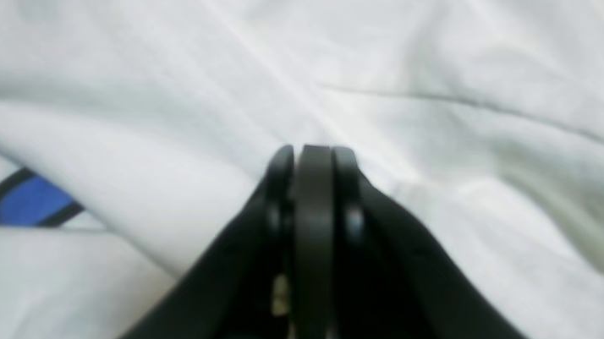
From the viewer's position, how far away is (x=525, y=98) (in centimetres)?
11.9

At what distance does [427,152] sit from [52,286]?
106 mm

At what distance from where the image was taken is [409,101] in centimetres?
12.4

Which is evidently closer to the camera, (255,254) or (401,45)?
(255,254)

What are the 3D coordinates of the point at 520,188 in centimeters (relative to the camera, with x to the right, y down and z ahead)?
(5.8, 0.5, 12.1)

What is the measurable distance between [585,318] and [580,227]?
24 millimetres

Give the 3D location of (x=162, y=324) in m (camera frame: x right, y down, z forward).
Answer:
(-0.020, 0.023, 0.067)

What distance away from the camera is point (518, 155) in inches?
4.70

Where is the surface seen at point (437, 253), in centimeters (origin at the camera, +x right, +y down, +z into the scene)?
(2.4, 1.5, 8.1)

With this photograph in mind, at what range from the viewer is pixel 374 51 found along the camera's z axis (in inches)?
5.02

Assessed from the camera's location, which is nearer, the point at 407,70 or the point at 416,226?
the point at 416,226

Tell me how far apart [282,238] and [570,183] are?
7.8 cm

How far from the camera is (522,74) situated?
0.394ft

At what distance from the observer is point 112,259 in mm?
125

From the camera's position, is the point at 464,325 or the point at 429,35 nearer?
the point at 464,325

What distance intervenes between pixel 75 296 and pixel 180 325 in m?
0.07

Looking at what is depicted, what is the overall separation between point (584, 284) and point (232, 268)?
9.5 centimetres

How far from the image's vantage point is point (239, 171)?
128 millimetres

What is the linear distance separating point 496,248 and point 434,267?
4.9 centimetres

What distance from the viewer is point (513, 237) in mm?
118

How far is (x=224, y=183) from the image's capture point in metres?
0.13
